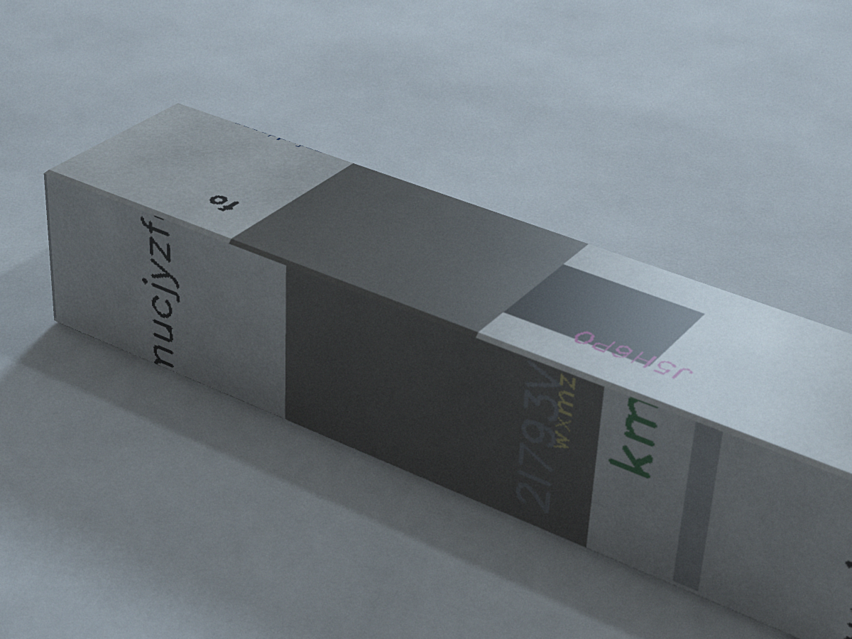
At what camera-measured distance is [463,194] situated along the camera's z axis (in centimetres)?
47.2

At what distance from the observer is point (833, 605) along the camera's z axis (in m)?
0.32

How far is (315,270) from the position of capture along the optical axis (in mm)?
361

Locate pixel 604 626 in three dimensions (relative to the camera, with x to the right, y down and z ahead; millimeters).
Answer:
(32, 55, 333)

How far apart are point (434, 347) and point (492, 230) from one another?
0.123ft

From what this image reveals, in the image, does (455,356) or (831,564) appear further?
(455,356)

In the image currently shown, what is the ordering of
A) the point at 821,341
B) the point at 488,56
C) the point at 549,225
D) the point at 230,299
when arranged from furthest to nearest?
the point at 488,56 > the point at 549,225 > the point at 230,299 > the point at 821,341

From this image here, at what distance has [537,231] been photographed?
37.8cm

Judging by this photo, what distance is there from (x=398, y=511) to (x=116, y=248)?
8.4 centimetres

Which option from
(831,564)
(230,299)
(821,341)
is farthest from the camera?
(230,299)

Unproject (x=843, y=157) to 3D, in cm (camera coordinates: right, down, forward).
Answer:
(11.2, -4.3, 50.0)

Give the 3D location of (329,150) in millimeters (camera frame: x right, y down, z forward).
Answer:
(-25, -44, 490)

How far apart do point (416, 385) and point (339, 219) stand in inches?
1.67

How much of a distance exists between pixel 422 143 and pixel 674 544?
18.6cm

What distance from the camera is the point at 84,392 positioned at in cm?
38.9

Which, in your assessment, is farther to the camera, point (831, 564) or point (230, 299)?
point (230, 299)

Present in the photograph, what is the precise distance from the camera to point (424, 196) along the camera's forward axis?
38.9 cm

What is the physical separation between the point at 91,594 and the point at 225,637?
0.03 metres

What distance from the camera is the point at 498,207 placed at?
467 mm

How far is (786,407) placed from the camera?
327 mm

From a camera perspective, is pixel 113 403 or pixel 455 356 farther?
pixel 113 403

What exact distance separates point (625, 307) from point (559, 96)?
0.18m

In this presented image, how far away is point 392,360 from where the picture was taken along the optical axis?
0.36m
